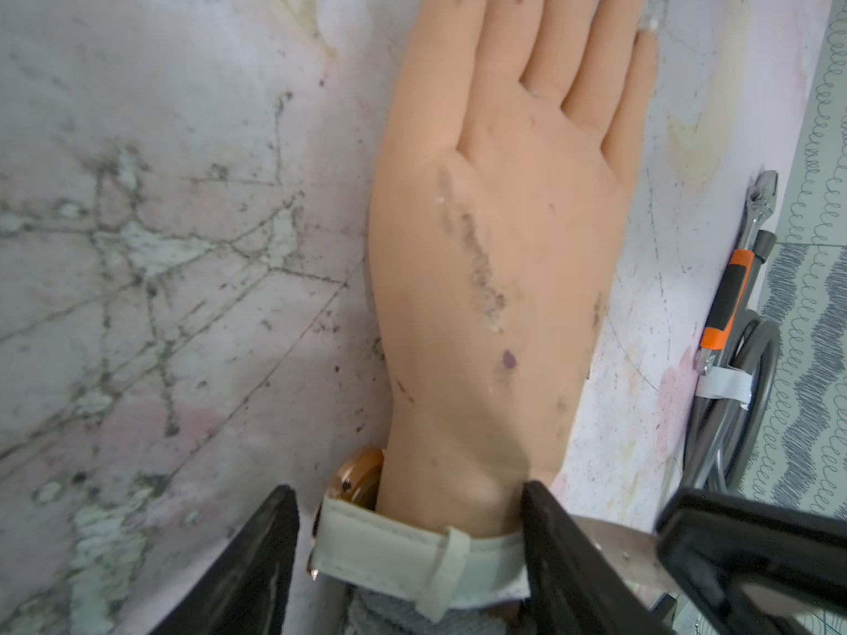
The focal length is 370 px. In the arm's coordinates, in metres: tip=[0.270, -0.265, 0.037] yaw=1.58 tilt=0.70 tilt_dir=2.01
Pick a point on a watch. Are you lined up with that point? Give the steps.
Watch: pixel (418, 551)
Spot straight below the gripper: (408, 506)
Offset right in the image ≈ -0.007 m, ignoring height (the point only appears right of the landing spot because of the viewpoint)
Offset up in the image ≈ 0.001 m
Image right, in the arm's axes = (cos(yaw), sin(yaw)) = (cos(1.58), sin(1.58)) = (-0.009, 1.000)
Image up, in the arm's axes = (-sin(yaw), cos(yaw)) = (-1.000, -0.009)
Move = offset right × image right + offset up × image up = -0.007 × (-0.009, 1.000) + 0.001 × (-1.000, -0.009) = (-0.001, -0.007) m
Target = tip + move = (0.270, -0.265) + (-0.001, -0.007) = (0.269, -0.272) m
Distance to move = √((-0.001)² + (-0.007)²) = 0.007 m
Lined up (within 0.02 m)? 0.007 < 0.02, so yes
